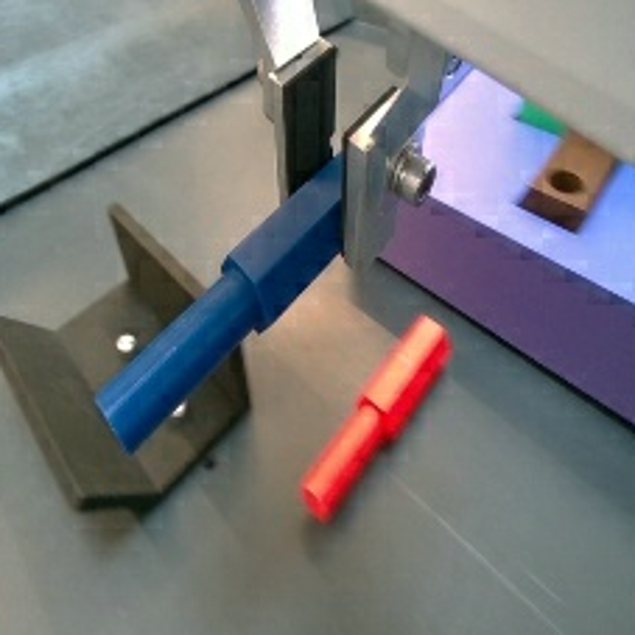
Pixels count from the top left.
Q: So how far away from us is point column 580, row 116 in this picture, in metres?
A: 0.061 m
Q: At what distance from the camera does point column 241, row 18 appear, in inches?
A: 19.1 in
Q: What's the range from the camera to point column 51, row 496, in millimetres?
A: 210 mm
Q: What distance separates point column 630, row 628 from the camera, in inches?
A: 6.8 in
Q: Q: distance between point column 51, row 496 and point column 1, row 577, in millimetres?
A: 30 mm
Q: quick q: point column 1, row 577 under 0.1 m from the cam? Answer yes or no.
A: No
